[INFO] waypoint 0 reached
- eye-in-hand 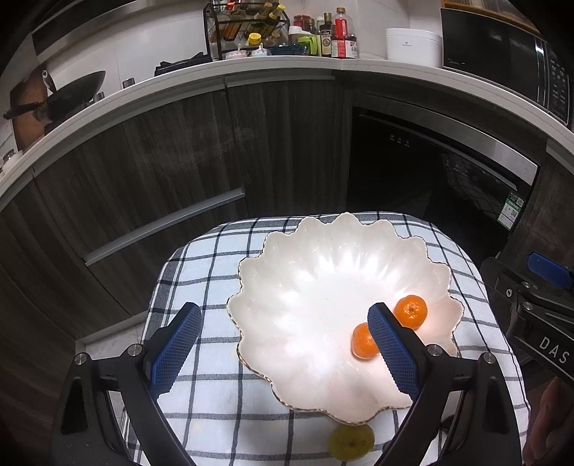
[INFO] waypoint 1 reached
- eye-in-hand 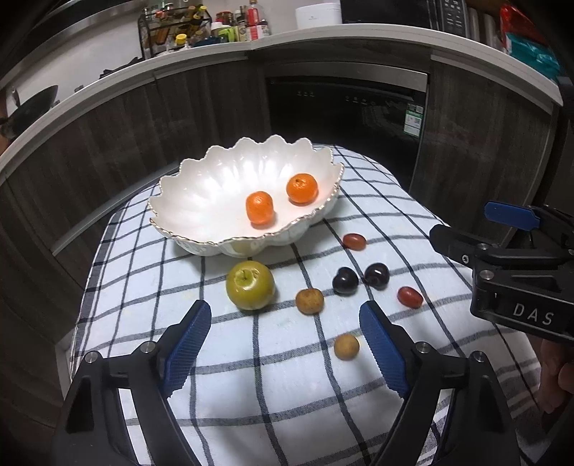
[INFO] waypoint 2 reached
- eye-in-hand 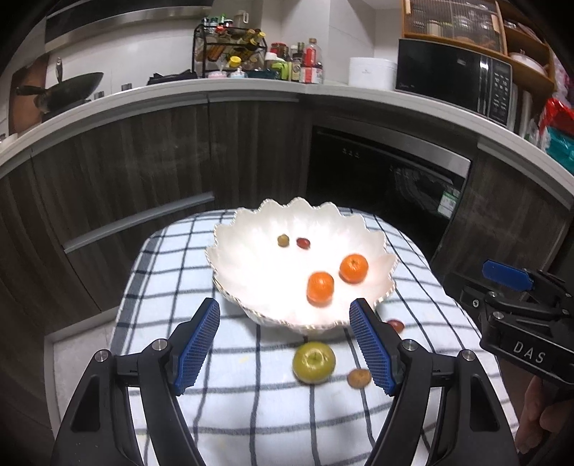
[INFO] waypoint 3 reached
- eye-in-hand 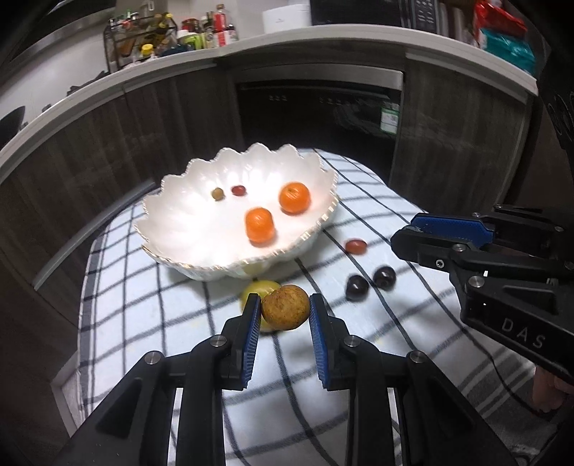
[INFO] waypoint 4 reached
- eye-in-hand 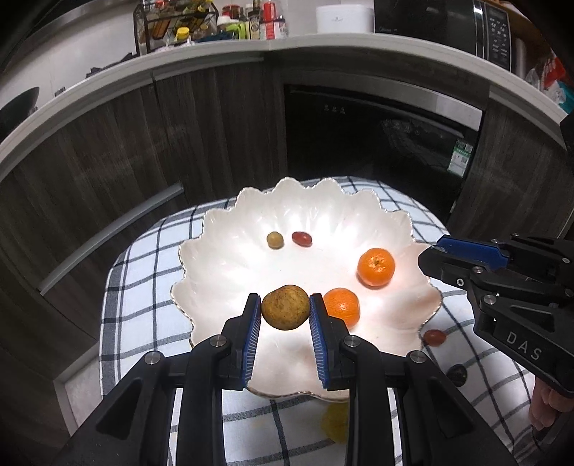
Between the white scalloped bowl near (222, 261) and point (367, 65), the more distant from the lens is point (367, 65).
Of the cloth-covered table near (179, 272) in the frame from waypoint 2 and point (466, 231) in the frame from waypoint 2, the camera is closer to the cloth-covered table near (179, 272) in the frame from waypoint 2.
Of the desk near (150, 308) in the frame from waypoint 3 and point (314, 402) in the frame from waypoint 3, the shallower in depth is point (314, 402) in the frame from waypoint 3.
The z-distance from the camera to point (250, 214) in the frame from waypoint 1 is two hundred seventy-six millimetres.
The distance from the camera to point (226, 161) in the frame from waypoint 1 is three hundred eighty-nine millimetres.
